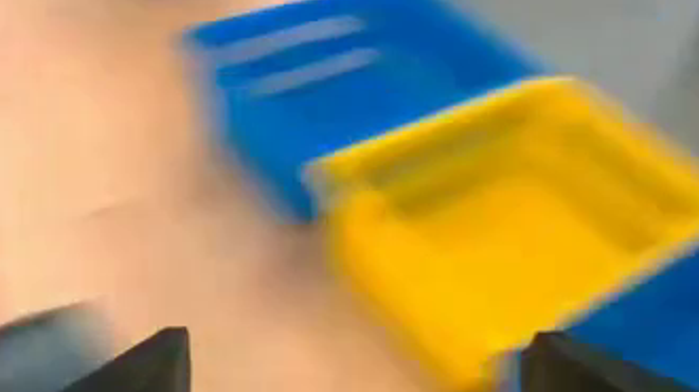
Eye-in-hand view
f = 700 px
| end effector tip to the bin at (329, 66) distance | 32 centimeters |
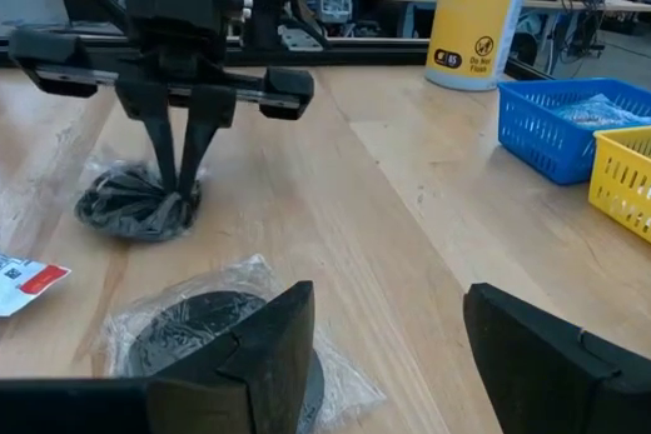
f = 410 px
| end effector tip to the blue bin at (540, 136) distance | 30 centimeters |
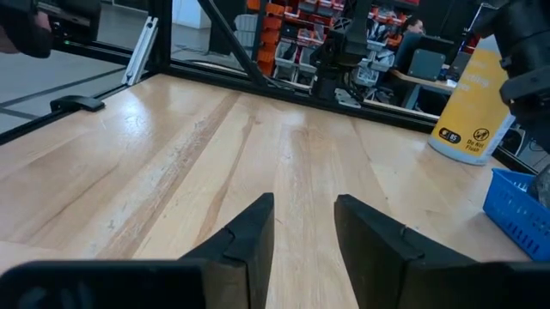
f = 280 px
| end effector tip to the blue bin at (518, 214) distance | 33 centimeters |
